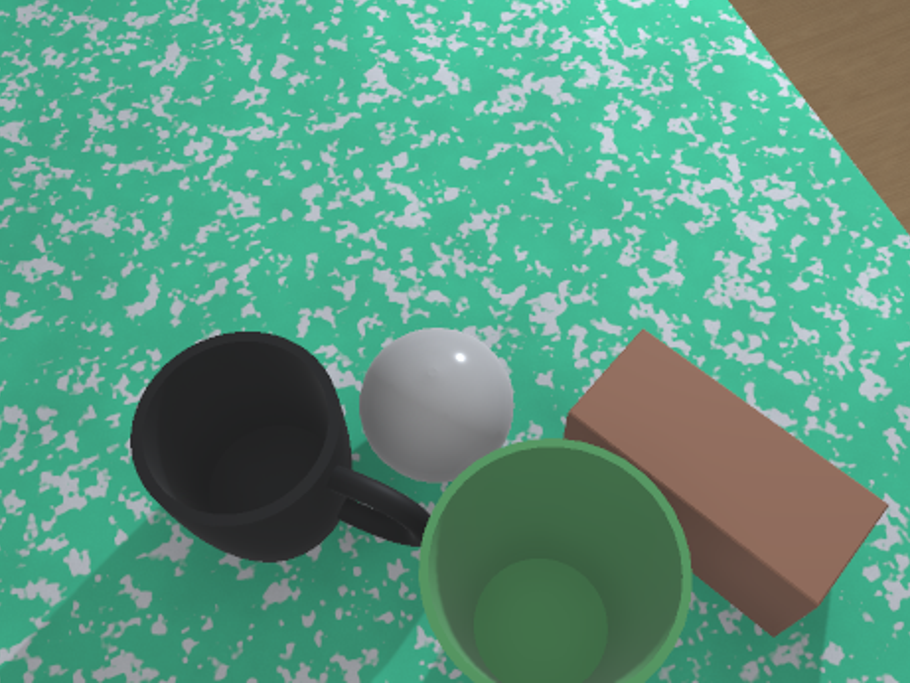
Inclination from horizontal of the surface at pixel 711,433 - 0°
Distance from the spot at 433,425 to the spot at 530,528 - 5.5 centimetres
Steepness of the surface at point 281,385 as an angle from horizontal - 86°
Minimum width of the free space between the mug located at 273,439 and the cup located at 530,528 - 1.3 centimetres
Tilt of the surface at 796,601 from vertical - 1°
